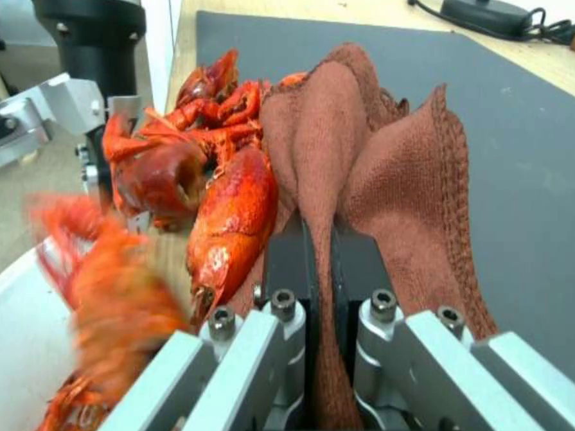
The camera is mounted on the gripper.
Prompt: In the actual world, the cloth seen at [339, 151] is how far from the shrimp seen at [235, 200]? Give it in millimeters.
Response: 51mm

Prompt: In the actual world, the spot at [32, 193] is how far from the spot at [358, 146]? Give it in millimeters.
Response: 1463mm

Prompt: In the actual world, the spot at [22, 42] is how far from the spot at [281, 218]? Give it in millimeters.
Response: 2677mm

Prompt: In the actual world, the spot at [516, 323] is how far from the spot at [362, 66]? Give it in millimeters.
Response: 126mm

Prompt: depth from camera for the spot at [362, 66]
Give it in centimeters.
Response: 18.0cm

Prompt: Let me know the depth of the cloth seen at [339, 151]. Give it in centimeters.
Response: 14.4cm

